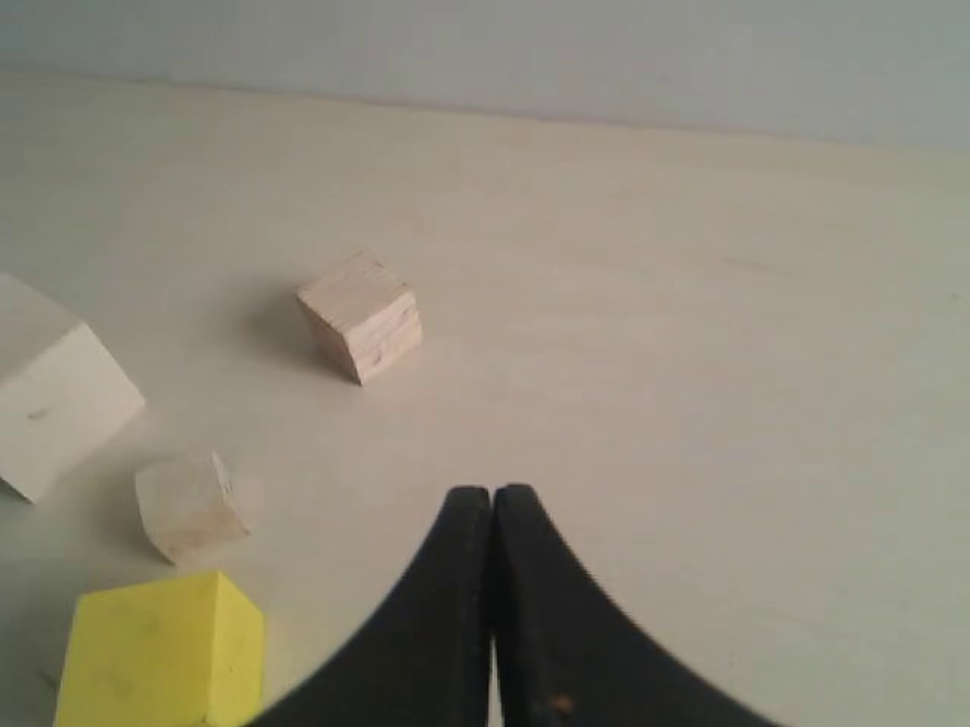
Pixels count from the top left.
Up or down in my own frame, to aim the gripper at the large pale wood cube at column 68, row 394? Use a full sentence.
For pointing at the large pale wood cube at column 68, row 394, the required vertical shift in the end effector's frame is down.

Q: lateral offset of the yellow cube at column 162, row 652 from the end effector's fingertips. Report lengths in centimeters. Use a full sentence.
I need to move sideways to line up with the yellow cube at column 162, row 652, and the move is 13 cm left.

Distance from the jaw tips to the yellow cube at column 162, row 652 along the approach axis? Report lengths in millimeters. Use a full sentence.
Ignoring sideways offset, the yellow cube at column 162, row 652 is ahead of the fingertips along the approach axis by 138 mm.

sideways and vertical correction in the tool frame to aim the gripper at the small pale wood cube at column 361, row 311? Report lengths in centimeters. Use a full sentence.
The sideways and vertical offset from the gripper's axis to the small pale wood cube at column 361, row 311 is 7 cm left and 6 cm down.

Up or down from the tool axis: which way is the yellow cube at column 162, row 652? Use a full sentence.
For pointing at the yellow cube at column 162, row 652, the required vertical shift in the gripper's own frame is down.

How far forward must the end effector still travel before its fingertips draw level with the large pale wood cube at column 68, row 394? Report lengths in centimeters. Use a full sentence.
Along the tool axis, the large pale wood cube at column 68, row 394 sits beyond the tool tip by 26 cm.

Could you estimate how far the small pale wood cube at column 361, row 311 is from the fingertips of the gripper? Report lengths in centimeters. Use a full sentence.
The distance separating the small pale wood cube at column 361, row 311 from the fingertips is 31 cm.

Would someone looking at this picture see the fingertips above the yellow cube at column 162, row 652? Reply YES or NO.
YES.

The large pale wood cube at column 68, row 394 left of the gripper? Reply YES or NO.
YES

